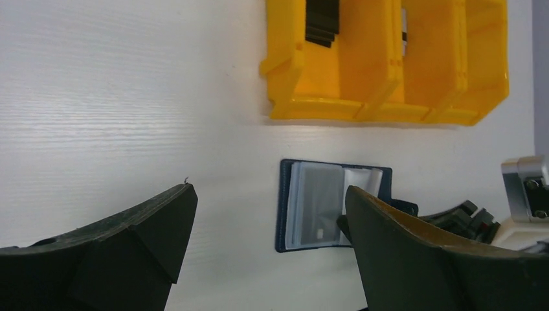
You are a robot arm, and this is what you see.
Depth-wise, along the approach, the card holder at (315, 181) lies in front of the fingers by 0.107 meters.
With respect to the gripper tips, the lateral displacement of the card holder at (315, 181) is 0.047 meters to the right.
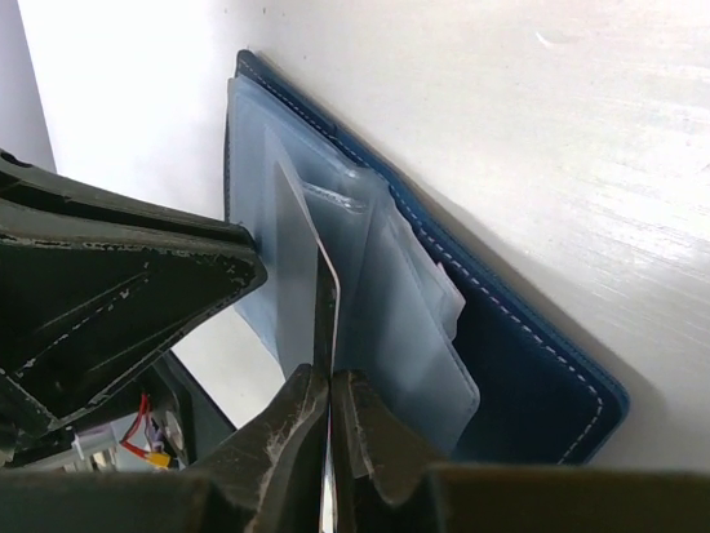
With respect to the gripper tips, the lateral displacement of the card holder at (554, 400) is 0.047 meters to the right.
